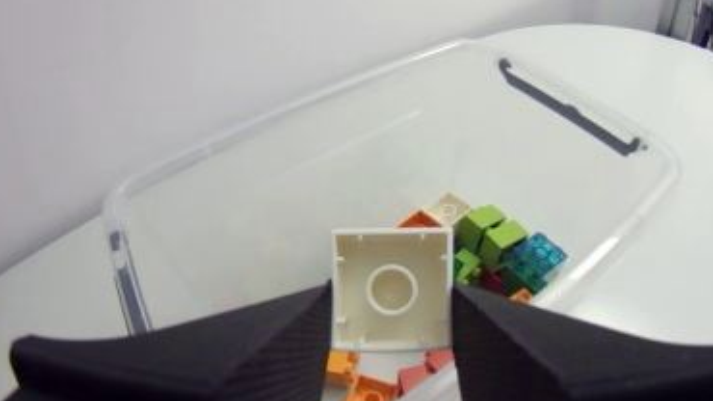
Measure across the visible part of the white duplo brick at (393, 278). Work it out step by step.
True size ≈ 3.3 cm
Edges: (393, 228), (393, 351)
Size in pixels = 351 − 228 = 123 px
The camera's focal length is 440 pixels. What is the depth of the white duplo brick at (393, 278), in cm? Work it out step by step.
Depth = focal length × true size / size in pixels = 440 × 3.3 / 123 = 11.8 cm
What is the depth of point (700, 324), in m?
0.310
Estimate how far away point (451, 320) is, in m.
0.107
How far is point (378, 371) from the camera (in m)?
0.287
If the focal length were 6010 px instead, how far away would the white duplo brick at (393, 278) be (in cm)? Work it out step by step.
Depth = focal length × true size / size in pixels = 6010 × 3.3 / 123 = 161.2 cm
